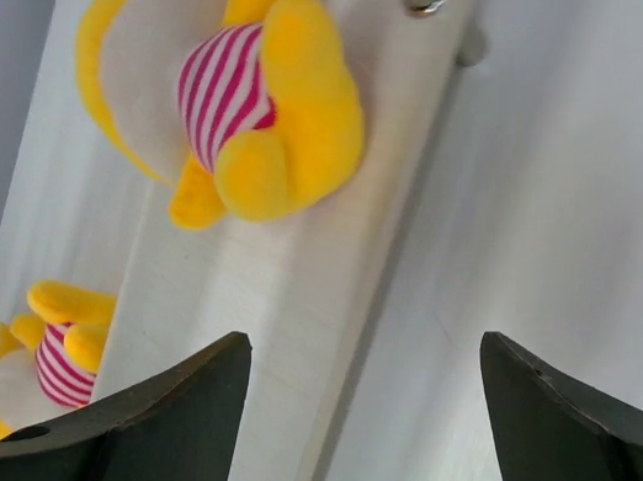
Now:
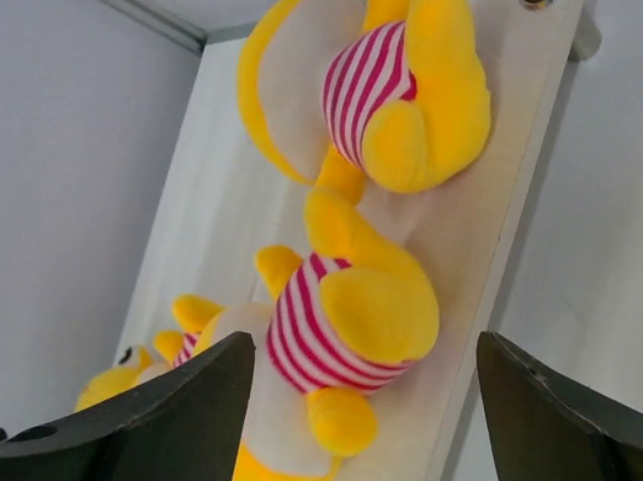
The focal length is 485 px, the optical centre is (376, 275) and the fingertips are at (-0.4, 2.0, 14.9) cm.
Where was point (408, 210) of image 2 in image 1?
[282, 223]
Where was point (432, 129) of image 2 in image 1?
[293, 160]
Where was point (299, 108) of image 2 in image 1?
[152, 106]
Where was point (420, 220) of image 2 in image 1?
[294, 236]
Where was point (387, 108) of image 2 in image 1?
[241, 138]
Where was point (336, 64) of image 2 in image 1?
[191, 65]
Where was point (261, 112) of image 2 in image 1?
[106, 107]
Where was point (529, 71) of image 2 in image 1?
[405, 89]
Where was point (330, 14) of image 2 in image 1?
out of view
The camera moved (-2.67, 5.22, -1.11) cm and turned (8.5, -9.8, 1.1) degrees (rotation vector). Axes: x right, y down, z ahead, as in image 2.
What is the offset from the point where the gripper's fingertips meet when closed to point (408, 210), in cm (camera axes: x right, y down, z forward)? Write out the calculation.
Match in image 1: (282, 223)
Lens distortion: small
Corrected for the turn = (282, 223) rotated by (-8.5, 9.8, -1.1) degrees = (366, 297)
Parallax in y = 297 - 210 = 87 px
Pixels from centre = 297 - 275 = 22 px
Depth = (focal length * move down - pixels from centre * move ahead) / parallax = (485 * 5.22 - 22 * (-1.11)) / 87 = (2531.7 - (-24.42)) / 87 = 2556.12 / 87 = 29.4 cm
Right of the camera = (x - centre x) * depth / focal length = (408 - 376) * 29.4 / 485 = 1.9 cm
Down from the camera = (y - centre y) * depth / focal length = (210 - 275) * 29.4 / 485 = -3.9 cm
From the fingertips = (right, down, depth) - fingertips = (1.9, -3.9, 29.4) - (-0.4, 2.0, 14.9) = (2.3, -5.9, 14.5) cm
Between the fingers? no
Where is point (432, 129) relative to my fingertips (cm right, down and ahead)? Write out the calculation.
Match in image 1: (293, 160)
Lens distortion: small
Corrected for the turn = (293, 160) rotated by (-8.5, 9.8, -1.1) degrees = (376, 236)
Parallax in y = 236 - 129 = 107 px
Pixels from centre = 236 - 275 = -39 px
Depth = (focal length * move down - pixels from centre * move ahead) / parallax = (485 * 5.22 - (-39) * (-1.11)) / 107 = (2531.7 - 43.29) / 107 = 2488.41 / 107 = 23.3 cm
Right of the camera = (x - centre x) * depth / focal length = (432 - 376) * 23.3 / 485 = 2.7 cm
Down from the camera = (y - centre y) * depth / focal length = (129 - 275) * 23.3 / 485 = -7.0 cm
From the fingertips = (right, down, depth) - fingertips = (2.7, -7.0, 23.3) - (-0.4, 2.0, 14.9) = (3.1, -9.0, 8.4) cm
Between the fingers? no
